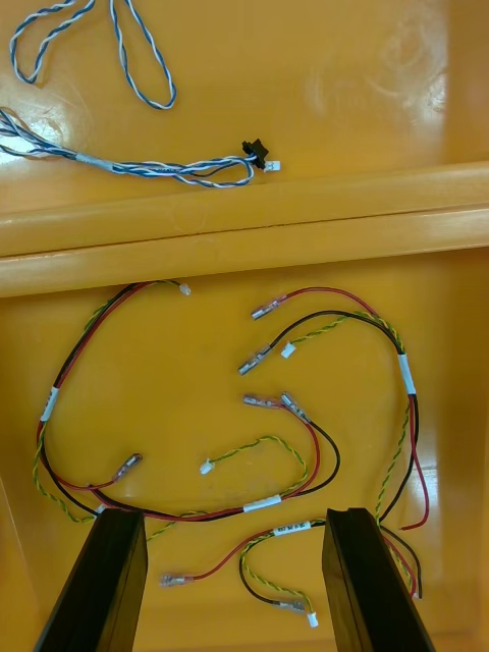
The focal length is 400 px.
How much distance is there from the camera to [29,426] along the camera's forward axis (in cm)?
24.1

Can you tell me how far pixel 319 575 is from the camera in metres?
0.267

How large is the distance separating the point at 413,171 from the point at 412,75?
83 millimetres

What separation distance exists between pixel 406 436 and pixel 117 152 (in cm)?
22.7

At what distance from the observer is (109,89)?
0.194m

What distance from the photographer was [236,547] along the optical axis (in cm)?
26.1

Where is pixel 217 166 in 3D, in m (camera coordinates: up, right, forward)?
(0.080, -0.009, 0.200)

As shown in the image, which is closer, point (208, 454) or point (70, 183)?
point (70, 183)

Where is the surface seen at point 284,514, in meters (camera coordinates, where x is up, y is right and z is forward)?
(-0.121, 0.031, 0.255)

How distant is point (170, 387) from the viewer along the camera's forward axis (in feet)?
0.767

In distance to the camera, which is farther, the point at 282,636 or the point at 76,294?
the point at 282,636

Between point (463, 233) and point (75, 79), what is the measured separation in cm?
18.9

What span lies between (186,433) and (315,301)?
10.9cm

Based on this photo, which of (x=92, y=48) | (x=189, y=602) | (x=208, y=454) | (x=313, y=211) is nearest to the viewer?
(x=313, y=211)

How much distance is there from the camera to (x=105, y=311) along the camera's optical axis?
0.221 m

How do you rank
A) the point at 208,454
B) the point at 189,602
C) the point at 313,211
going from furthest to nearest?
the point at 189,602 → the point at 208,454 → the point at 313,211

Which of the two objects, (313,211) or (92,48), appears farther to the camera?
(92,48)

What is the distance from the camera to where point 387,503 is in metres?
0.252

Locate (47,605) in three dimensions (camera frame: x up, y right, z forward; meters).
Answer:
(-0.194, -0.131, 0.275)

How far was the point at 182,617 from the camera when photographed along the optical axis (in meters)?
0.276

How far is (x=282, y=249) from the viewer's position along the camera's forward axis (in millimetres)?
151

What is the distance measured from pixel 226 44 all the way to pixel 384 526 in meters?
0.290

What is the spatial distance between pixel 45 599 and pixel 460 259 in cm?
34.3
